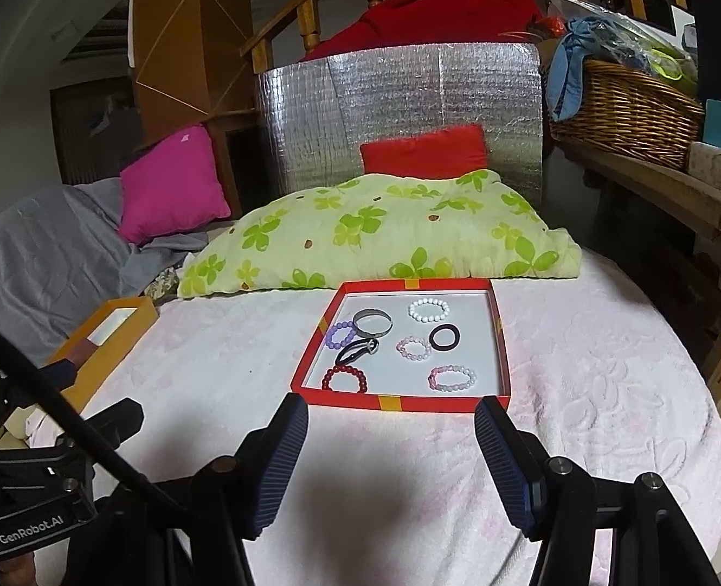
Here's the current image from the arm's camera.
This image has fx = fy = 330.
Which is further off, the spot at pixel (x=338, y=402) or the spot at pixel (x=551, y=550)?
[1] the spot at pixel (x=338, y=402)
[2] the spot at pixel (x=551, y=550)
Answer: 1
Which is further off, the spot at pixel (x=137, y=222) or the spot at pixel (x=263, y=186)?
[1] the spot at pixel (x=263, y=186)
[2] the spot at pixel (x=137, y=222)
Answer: 1
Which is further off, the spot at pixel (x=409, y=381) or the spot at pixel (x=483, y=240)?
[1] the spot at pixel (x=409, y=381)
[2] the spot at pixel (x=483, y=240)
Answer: 2
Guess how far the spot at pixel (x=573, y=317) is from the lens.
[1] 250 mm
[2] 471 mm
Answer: 2
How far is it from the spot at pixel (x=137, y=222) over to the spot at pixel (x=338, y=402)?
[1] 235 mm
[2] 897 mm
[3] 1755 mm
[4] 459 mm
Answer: 2
